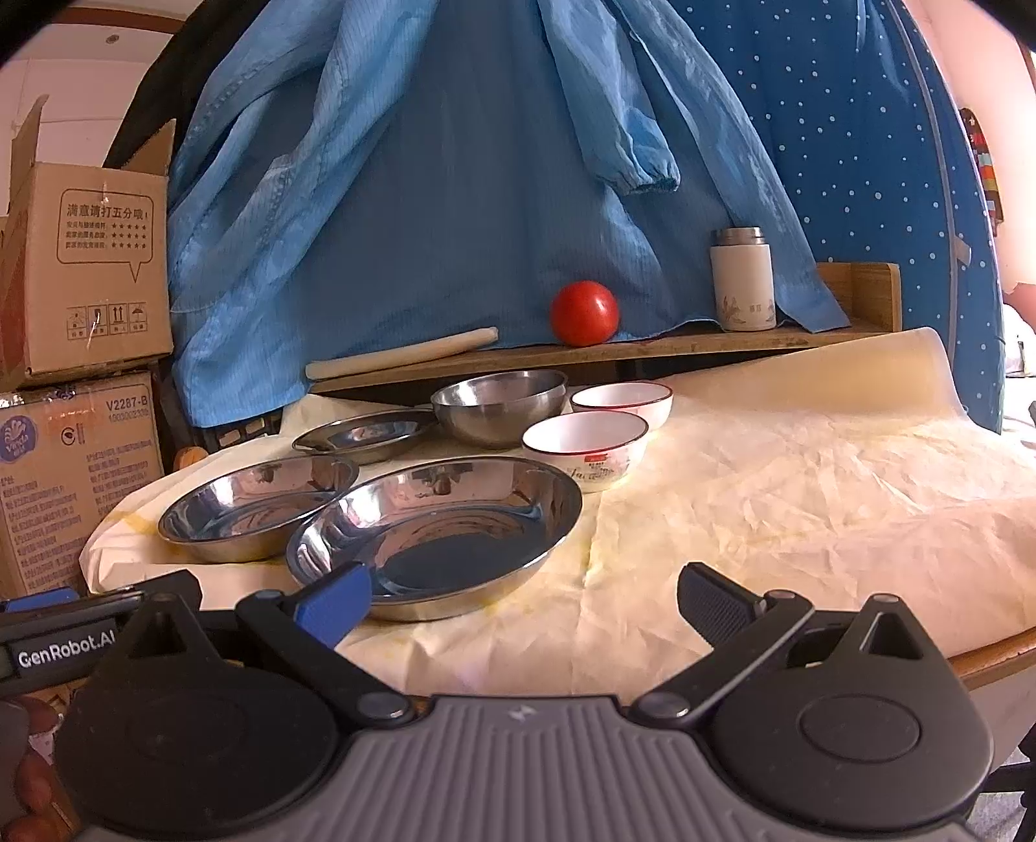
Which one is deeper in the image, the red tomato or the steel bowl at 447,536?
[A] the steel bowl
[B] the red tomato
[B]
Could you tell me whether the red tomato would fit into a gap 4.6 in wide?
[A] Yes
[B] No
[A]
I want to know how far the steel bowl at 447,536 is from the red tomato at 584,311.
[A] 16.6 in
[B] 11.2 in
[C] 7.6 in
[B]
